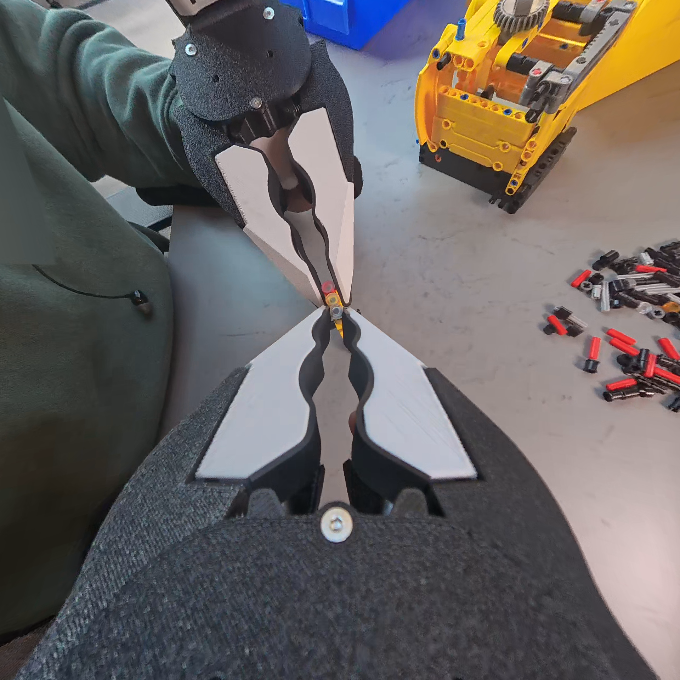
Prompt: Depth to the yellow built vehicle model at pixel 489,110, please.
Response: 0.191 m.

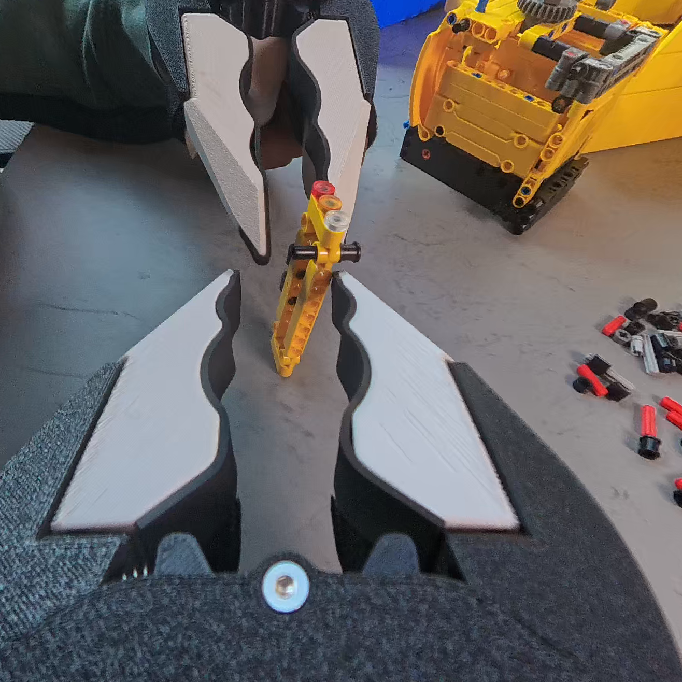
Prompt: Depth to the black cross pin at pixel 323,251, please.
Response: 0.138 m.

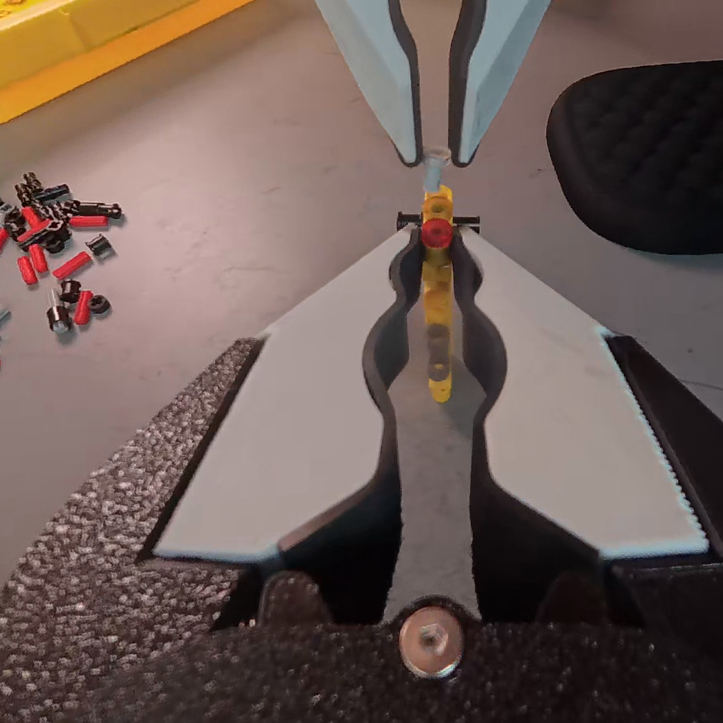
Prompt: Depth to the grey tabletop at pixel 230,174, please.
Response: 0.291 m.

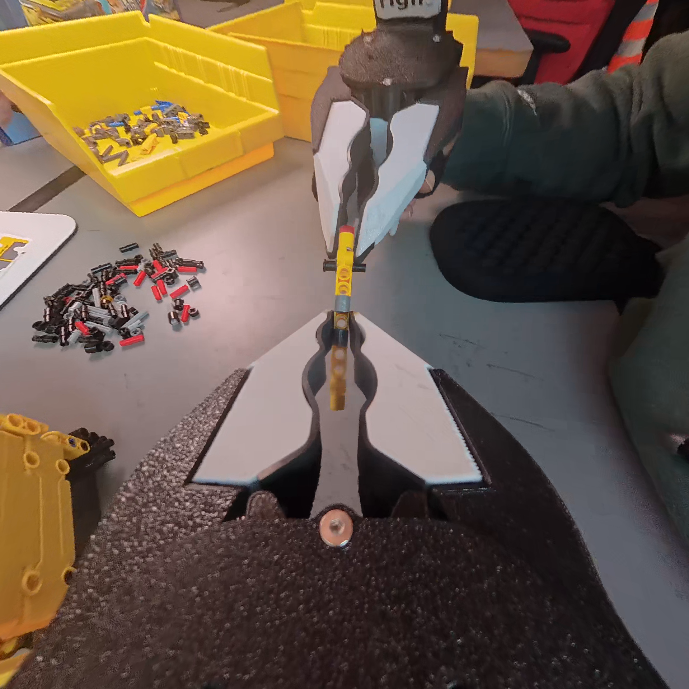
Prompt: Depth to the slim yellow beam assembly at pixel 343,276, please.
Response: 0.143 m.

